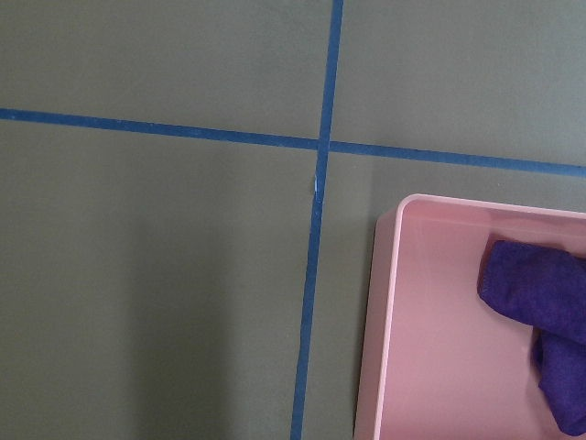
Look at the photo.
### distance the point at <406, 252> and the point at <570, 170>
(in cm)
18.1

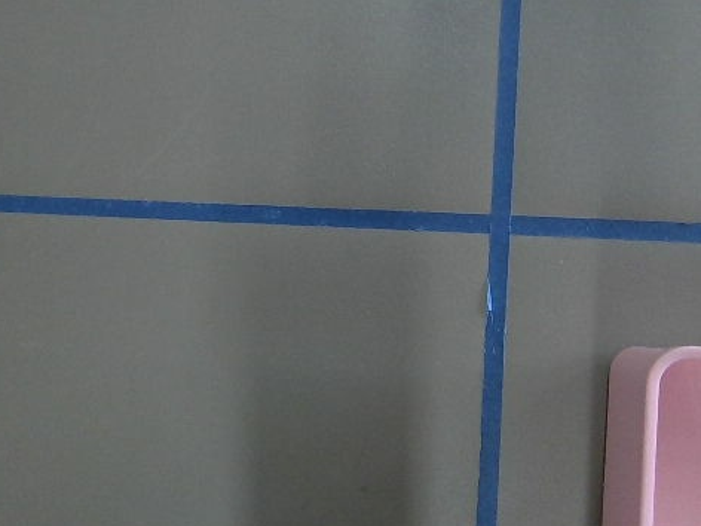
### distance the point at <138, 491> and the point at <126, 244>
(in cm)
13.3

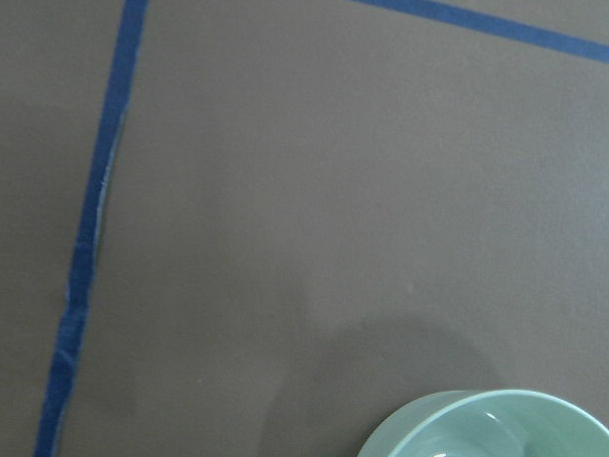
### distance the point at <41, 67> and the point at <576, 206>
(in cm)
25.4

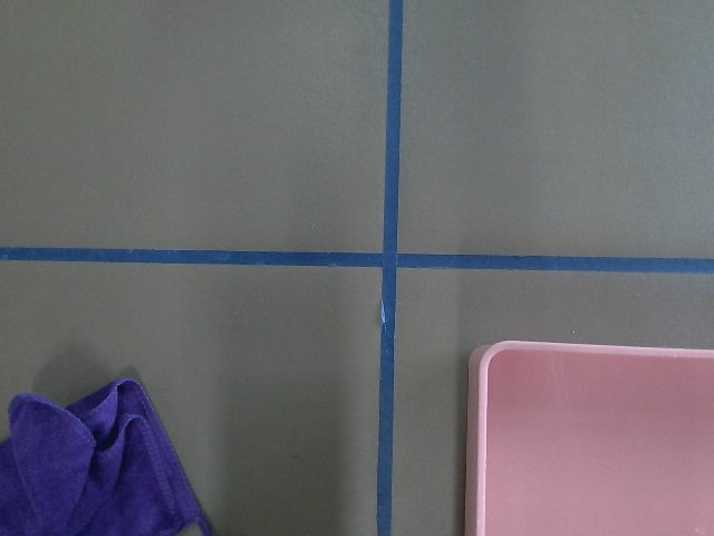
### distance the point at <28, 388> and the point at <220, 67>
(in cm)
27.9

